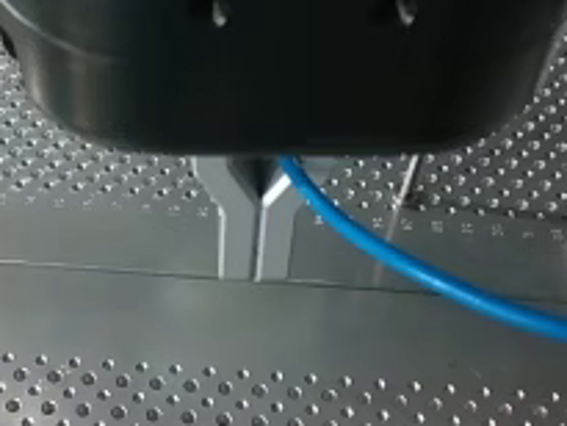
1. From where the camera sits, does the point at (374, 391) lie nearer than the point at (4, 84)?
yes
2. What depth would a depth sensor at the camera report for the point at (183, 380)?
That's 19.2 inches.
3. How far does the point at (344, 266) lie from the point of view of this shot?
Roughly 21.9 inches.
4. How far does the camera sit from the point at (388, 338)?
It's about 20.6 inches away.
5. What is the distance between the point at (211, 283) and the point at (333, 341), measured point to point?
They're about 3.3 inches apart.
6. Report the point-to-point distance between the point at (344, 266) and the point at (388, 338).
Approximately 2.3 inches.
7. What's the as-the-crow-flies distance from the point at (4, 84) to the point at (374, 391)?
That's roughly 14.5 inches.
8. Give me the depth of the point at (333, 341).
I'd estimate 20.3 inches.
